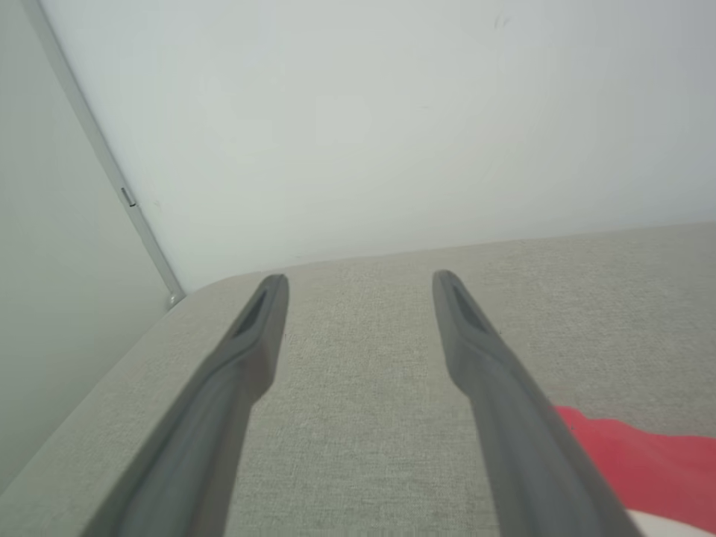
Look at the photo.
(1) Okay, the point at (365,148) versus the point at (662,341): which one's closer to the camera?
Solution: The point at (662,341)
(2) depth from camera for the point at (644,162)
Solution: 51.9 cm
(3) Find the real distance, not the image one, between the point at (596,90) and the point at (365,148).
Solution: 34.6 cm
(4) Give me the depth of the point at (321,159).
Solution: 61.1 cm
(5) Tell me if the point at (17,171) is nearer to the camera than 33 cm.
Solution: No
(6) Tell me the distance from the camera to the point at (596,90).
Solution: 48.5 cm
